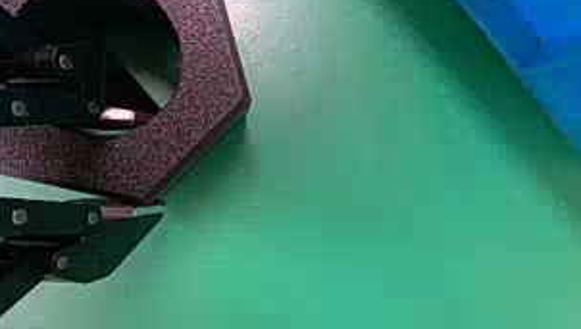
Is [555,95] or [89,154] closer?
[89,154]

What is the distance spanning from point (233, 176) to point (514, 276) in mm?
168

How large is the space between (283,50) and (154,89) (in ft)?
0.217

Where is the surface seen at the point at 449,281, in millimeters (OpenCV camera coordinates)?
(88, 65, 222)

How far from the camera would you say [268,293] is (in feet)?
0.692

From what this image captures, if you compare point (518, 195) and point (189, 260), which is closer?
point (189, 260)

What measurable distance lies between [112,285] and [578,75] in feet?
0.802

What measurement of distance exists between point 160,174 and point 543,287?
0.221 m

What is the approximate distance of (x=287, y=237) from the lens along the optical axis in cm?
21.2

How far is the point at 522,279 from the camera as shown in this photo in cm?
22.8

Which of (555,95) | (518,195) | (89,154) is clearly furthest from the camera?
(518,195)

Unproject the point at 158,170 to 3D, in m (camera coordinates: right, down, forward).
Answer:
(-0.043, 0.002, 0.143)

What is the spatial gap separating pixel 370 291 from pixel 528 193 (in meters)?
0.109

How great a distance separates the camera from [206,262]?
208 mm

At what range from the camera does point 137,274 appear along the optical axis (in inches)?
8.06

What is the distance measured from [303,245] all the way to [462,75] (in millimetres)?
128

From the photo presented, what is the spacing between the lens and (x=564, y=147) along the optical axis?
0.232m

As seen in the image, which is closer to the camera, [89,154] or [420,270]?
[89,154]

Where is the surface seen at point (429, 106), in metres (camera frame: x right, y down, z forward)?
(0.077, -0.032, 0.222)

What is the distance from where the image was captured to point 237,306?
209 millimetres

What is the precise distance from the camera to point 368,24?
218mm

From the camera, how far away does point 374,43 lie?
0.716 feet

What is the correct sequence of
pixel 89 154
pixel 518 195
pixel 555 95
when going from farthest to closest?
pixel 518 195 → pixel 555 95 → pixel 89 154
